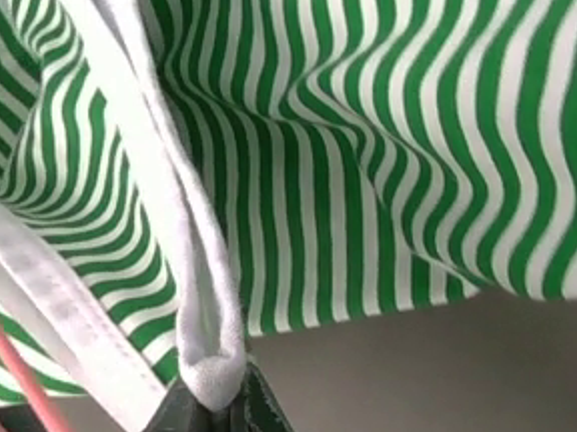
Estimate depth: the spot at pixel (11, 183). 9.1 in.
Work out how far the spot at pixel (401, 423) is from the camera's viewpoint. 8.2 in.
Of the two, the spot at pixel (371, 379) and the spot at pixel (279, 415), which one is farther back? The spot at pixel (371, 379).
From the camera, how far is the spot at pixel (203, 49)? 9.0 in.
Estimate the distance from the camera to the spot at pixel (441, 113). 6.9 in.
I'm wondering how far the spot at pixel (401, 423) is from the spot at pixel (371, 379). 0.6 in.
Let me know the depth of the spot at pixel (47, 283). 7.2 in.
